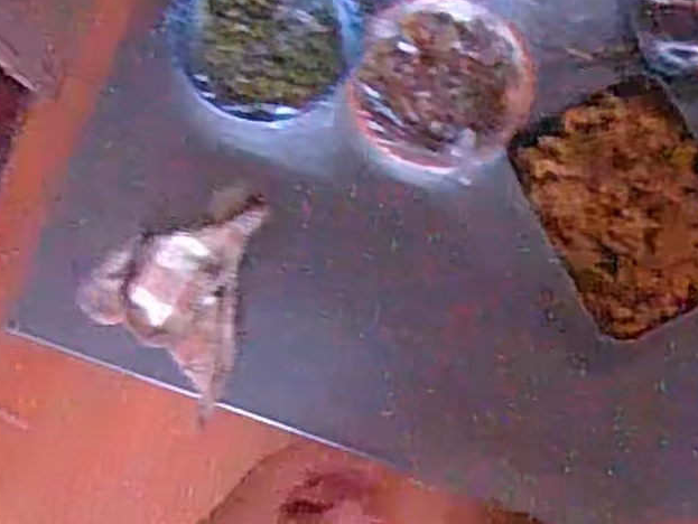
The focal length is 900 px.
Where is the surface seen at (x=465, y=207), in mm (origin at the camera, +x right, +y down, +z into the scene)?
(125, -58, 952)

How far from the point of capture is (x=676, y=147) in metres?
0.94

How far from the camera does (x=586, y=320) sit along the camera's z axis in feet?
3.07

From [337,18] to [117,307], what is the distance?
387 mm

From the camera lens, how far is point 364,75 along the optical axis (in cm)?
96.6

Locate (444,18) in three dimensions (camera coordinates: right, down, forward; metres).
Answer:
(0.105, -0.269, 0.984)

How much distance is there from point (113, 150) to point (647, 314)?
1.895 ft

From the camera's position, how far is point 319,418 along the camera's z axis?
96.3cm

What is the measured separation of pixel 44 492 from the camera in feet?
3.02

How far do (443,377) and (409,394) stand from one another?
0.04m

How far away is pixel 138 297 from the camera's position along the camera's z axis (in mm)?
911

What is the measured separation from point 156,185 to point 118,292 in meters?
0.12

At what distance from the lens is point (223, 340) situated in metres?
0.94

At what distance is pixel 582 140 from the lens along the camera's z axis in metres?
0.95

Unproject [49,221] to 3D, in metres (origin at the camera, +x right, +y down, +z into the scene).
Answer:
(-0.296, -0.041, 0.900)

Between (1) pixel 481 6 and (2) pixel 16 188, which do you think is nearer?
(2) pixel 16 188

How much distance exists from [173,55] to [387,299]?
343 mm

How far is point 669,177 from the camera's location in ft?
3.08

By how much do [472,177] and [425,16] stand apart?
0.19m
